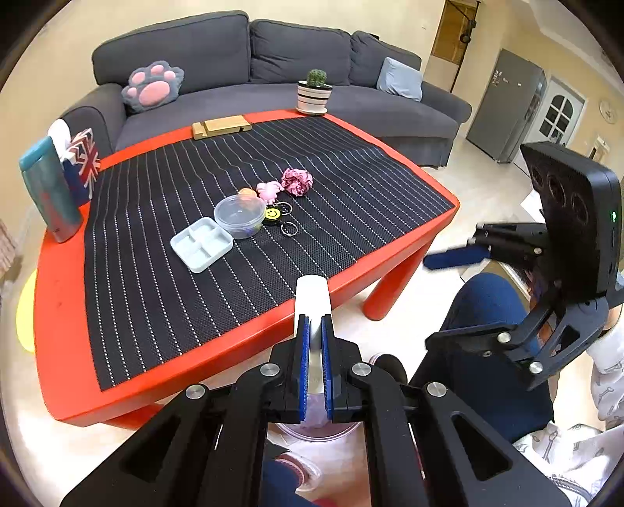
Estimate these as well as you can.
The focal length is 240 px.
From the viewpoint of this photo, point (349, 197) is 34.4 centimetres away.
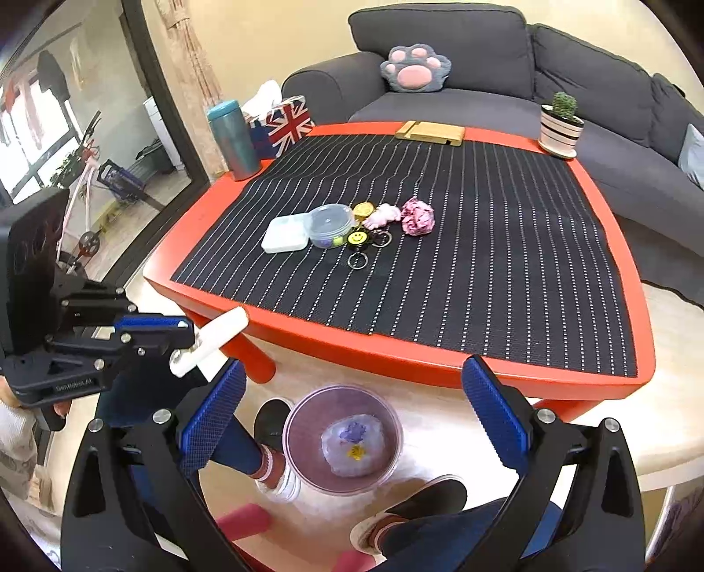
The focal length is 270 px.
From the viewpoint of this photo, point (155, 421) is 6.0 centimetres away.
